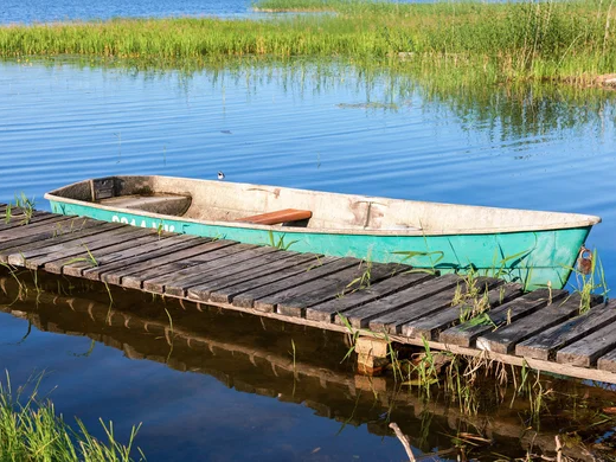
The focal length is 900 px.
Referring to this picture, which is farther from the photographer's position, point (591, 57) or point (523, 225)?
point (591, 57)

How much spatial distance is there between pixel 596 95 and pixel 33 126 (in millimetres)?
11546

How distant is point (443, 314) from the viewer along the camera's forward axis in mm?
5852

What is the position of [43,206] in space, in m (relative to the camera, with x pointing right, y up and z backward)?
(-3.29, 0.30, -11.15)

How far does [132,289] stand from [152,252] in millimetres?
567

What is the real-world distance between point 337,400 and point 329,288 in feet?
3.22

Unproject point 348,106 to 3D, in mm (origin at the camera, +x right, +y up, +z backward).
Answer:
(852, 2605, -18794)

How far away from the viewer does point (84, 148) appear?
14929 millimetres

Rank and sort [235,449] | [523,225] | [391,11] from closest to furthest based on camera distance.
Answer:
[235,449] < [523,225] < [391,11]

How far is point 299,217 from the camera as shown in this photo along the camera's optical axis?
8593 millimetres

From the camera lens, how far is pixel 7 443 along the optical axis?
420 cm

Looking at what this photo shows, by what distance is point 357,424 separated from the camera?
548cm

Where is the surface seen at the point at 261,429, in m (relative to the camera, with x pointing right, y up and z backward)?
(-0.28, -1.18, -5.37)

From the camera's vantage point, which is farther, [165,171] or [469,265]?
[165,171]

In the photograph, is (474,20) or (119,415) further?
(474,20)

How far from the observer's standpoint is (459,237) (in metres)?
6.79

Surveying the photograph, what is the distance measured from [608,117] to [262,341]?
11953mm

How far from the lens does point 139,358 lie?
658 cm

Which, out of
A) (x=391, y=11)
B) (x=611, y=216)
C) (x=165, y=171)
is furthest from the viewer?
(x=391, y=11)

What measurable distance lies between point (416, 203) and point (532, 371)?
2206mm

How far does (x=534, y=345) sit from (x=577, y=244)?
1479mm

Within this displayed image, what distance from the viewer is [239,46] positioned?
27.8 meters

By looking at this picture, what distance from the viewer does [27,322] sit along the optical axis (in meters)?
7.42
